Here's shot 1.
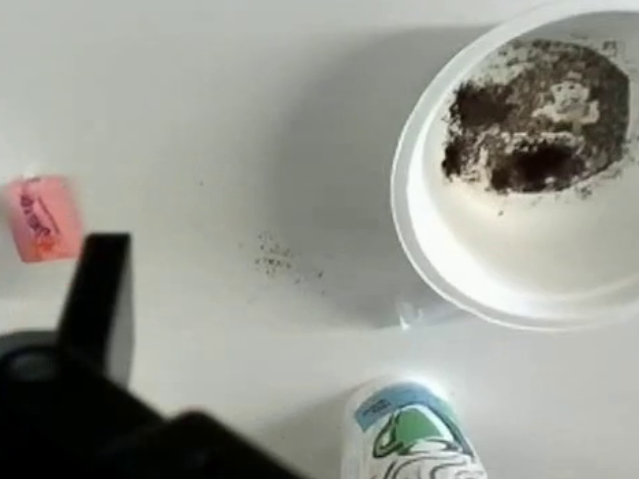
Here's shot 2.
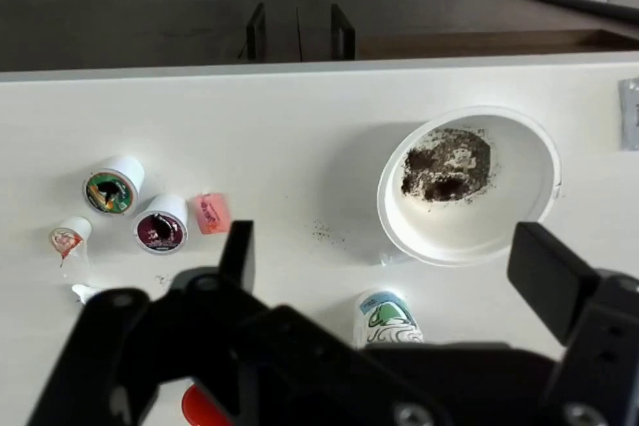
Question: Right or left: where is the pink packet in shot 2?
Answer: left

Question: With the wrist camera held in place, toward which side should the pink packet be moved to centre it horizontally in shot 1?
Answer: right

